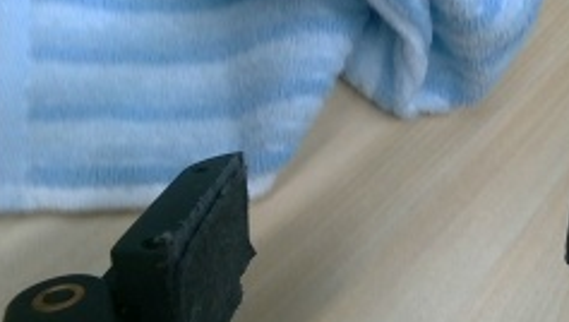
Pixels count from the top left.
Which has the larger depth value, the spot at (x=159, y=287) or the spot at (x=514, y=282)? The spot at (x=514, y=282)
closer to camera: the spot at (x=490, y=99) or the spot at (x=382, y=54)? The spot at (x=382, y=54)
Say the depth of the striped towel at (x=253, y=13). Around 16.0 cm
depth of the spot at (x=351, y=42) Around 15.7 cm
